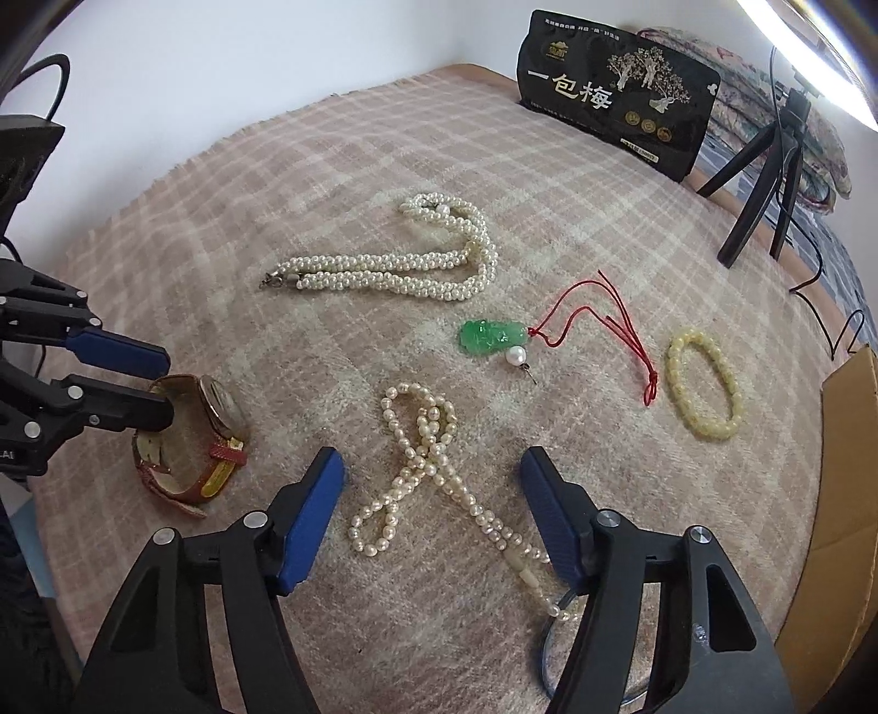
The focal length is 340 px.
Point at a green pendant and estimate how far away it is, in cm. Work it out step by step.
Position in the image: (480, 335)
Opposite edges: (459, 339), (527, 333)
Apparent span = √((527 − 459)² + (339 − 333)²) = 68 px
Physical span ≈ 3.1 cm
Depth = focal length × physical span / apparent span = 340 × 3.1 / 68 = 15.5 cm
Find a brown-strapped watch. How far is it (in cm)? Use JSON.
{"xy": [226, 420], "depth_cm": 11.2}
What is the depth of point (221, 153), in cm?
25.8
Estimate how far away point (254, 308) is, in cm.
15.2
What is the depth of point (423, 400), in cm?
12.9
